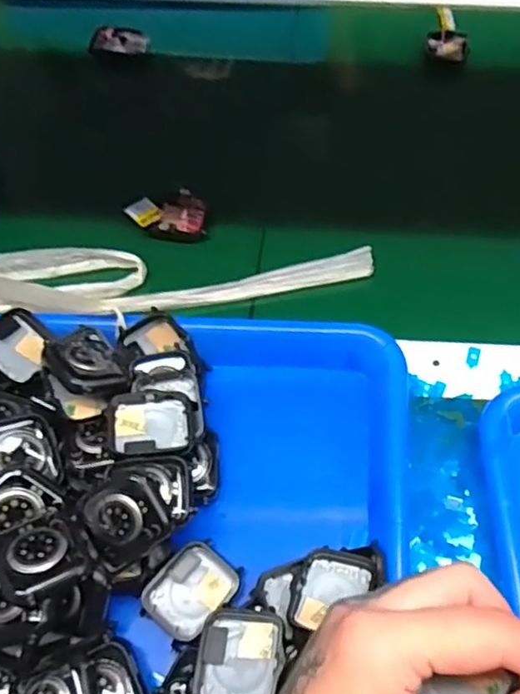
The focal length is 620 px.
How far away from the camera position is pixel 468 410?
36.3 centimetres

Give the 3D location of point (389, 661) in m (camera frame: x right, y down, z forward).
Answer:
(0.039, 0.096, 0.176)

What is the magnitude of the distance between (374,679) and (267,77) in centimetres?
90.6

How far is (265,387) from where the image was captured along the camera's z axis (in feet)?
1.269

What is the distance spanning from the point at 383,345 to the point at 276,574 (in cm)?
14.4

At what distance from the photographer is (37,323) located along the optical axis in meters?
0.389

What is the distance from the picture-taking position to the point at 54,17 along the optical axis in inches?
28.77

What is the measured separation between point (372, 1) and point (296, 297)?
1.220 feet

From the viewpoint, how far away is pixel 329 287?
1.428 ft

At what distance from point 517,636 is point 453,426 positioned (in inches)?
7.44

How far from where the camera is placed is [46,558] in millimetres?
290

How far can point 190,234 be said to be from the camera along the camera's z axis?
18.23 inches

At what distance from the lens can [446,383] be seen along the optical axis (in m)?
0.375

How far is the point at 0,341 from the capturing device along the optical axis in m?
0.376

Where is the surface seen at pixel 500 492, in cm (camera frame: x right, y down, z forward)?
(12.6, 7.7, 30.6)

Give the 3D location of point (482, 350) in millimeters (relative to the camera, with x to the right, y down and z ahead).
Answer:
(144, 3, 385)
